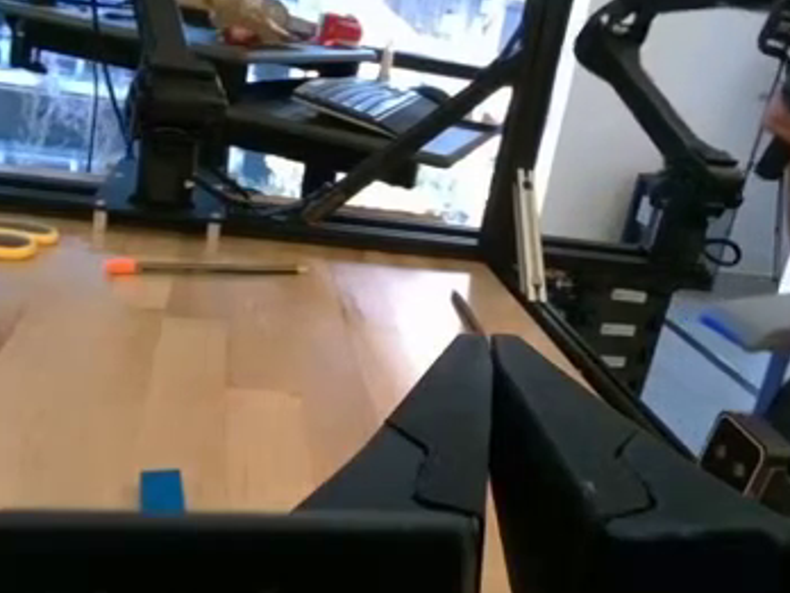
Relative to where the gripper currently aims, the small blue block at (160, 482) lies 0.15 metres to the left and 0.19 metres down.
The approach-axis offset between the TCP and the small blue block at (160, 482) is 0.21 metres.
